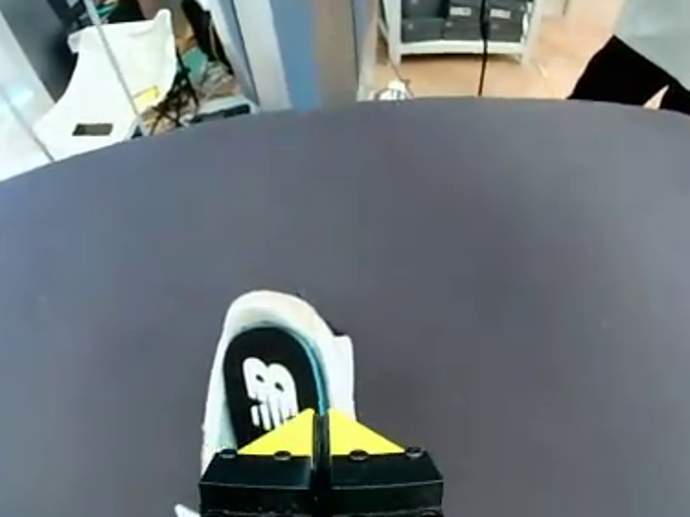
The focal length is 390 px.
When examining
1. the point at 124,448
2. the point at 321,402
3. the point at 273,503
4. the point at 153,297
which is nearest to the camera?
the point at 273,503

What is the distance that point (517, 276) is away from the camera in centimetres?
34.3

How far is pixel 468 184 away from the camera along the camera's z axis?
402 mm

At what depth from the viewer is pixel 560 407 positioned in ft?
0.913

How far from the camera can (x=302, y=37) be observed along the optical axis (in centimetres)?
64.1

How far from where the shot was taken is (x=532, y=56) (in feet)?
6.104

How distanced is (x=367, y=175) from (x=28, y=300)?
43.2 centimetres

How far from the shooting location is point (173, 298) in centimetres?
34.9

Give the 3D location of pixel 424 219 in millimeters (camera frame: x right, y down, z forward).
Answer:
(79, -38, 381)

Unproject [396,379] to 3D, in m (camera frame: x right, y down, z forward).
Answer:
(0.042, 0.098, 0.303)

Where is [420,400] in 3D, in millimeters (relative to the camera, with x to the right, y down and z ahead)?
(61, 112, 293)

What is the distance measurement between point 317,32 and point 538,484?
2.454 feet

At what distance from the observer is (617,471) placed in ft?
0.788

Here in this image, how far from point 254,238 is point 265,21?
0.484m

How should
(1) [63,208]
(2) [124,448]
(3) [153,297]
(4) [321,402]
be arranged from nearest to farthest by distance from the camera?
(4) [321,402]
(2) [124,448]
(3) [153,297]
(1) [63,208]

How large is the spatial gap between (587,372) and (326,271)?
0.261m

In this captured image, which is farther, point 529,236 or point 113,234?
point 113,234

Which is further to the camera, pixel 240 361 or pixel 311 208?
pixel 311 208

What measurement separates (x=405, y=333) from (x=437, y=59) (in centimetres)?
190.0

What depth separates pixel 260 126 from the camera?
0.468 meters

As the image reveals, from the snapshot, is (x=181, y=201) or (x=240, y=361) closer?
(x=240, y=361)

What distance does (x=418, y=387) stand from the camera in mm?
298

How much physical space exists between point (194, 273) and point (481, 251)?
0.918ft
